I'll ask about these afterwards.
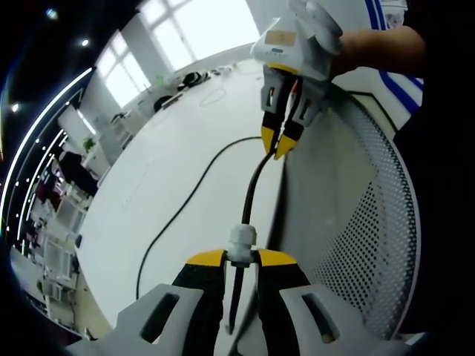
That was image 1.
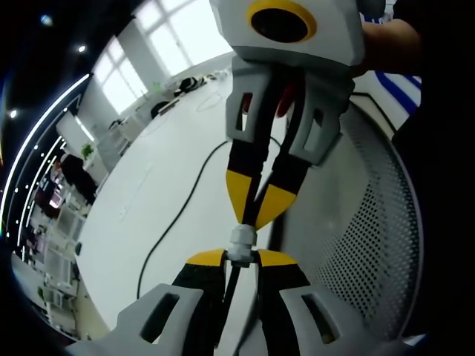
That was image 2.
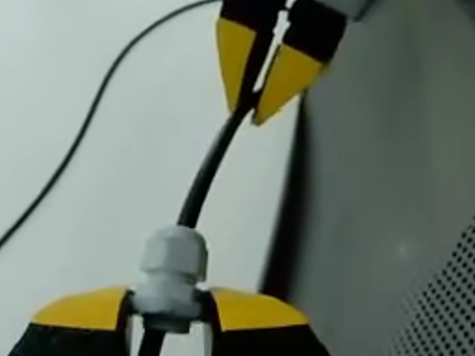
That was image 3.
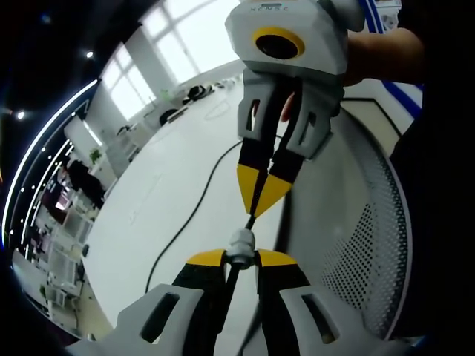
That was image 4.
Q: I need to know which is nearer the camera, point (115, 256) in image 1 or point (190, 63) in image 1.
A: Point (115, 256) in image 1
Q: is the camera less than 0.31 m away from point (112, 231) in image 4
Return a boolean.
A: False
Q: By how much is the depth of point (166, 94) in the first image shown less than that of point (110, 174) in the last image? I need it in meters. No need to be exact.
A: 0.85 m
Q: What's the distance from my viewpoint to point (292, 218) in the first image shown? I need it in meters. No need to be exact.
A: Approx. 0.29 m
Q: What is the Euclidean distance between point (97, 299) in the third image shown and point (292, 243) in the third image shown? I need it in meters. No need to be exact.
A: Approx. 0.24 m
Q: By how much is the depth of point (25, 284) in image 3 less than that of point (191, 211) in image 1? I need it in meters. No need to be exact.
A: 0.05 m
